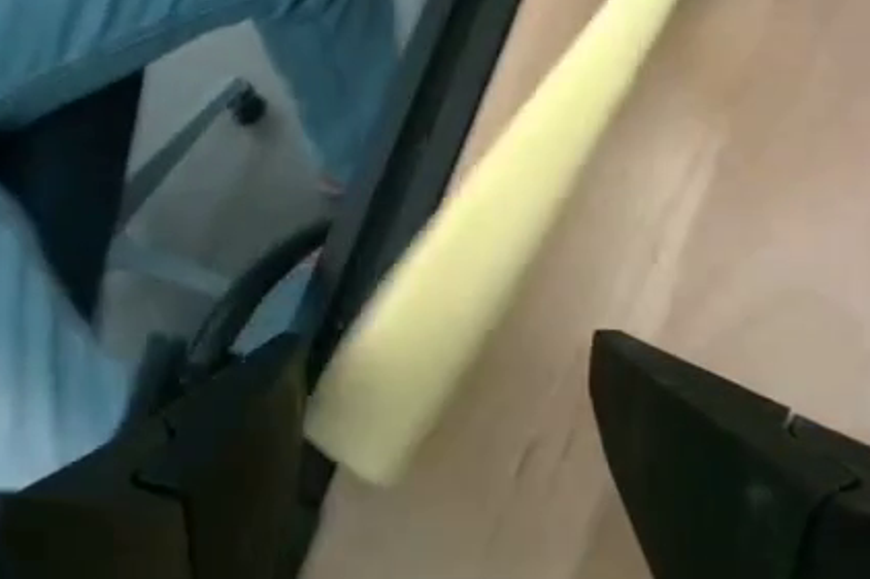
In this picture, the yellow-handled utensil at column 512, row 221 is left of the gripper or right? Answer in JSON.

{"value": "right"}

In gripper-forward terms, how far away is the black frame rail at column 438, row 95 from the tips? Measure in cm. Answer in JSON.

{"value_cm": 4.0}

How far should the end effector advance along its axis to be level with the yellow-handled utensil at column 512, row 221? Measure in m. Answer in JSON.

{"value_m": 0.017}

